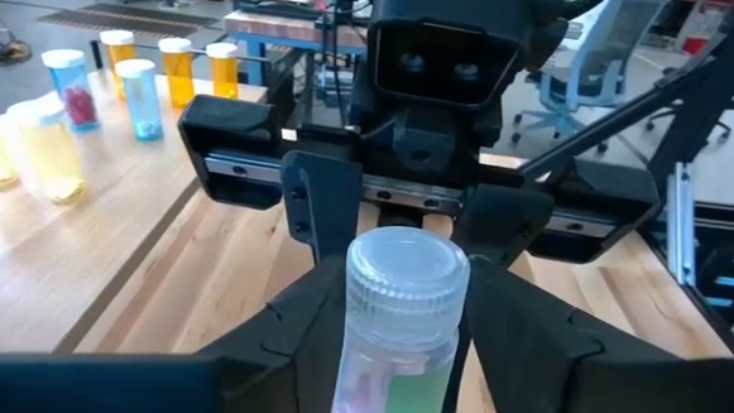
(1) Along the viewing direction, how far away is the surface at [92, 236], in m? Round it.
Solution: 0.24 metres.
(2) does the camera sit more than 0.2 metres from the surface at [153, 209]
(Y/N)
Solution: Y.
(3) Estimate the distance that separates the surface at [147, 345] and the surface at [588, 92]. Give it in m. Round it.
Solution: 2.83 metres.
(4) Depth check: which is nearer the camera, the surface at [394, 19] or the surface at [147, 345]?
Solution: The surface at [394, 19].
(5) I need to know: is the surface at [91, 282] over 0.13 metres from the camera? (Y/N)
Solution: Y.
